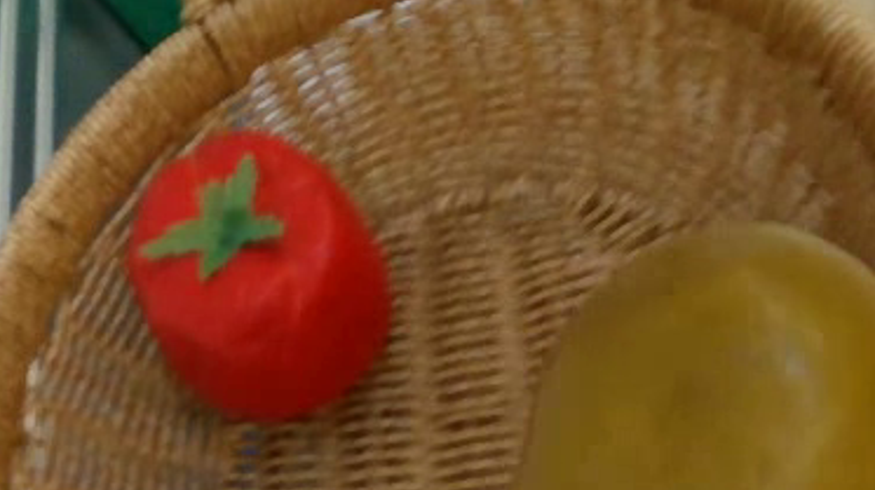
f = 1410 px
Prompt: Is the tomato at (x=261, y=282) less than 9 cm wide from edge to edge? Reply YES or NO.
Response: YES

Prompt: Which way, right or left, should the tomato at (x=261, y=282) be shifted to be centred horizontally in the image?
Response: right

